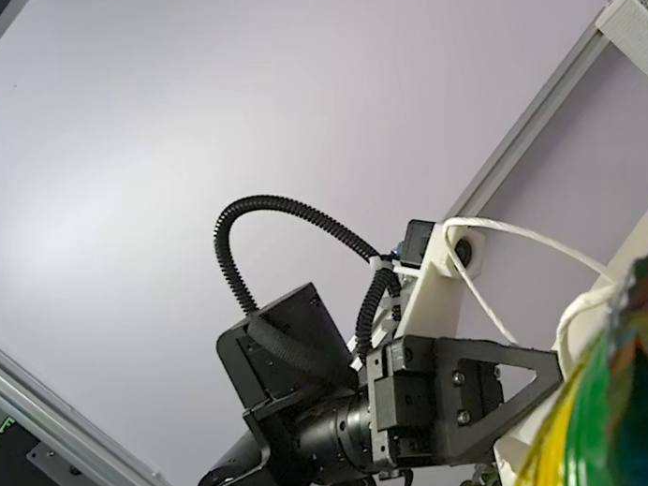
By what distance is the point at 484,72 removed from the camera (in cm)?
72.8

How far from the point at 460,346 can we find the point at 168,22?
607 millimetres

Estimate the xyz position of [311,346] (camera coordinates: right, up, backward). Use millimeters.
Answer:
(-4, -63, -431)

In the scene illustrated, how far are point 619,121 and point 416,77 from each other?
247mm

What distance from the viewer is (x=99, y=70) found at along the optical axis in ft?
2.811

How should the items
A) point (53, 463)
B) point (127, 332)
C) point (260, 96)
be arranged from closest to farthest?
point (260, 96) → point (127, 332) → point (53, 463)

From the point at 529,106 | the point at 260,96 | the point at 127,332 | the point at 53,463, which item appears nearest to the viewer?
the point at 529,106

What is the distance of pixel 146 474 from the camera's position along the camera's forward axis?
0.873 meters

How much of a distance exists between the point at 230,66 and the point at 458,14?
0.902ft

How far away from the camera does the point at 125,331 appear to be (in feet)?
2.865

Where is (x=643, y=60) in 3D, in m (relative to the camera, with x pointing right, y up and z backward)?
(0.347, 0.191, -0.628)

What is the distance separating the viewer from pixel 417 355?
36.6 cm

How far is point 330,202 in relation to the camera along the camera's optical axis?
79.2 centimetres

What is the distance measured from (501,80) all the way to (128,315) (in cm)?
52.2

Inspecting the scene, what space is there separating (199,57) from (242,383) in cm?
47.6

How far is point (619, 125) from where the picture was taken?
68.4 cm

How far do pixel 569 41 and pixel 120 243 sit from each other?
583mm

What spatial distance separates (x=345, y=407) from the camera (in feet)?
1.367

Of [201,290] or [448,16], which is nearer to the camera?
[448,16]

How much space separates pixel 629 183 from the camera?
68.4 cm

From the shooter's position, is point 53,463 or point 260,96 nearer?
point 260,96

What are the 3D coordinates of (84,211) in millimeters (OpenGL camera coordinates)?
(-264, 36, -875)

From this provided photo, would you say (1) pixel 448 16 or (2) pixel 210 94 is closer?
(1) pixel 448 16
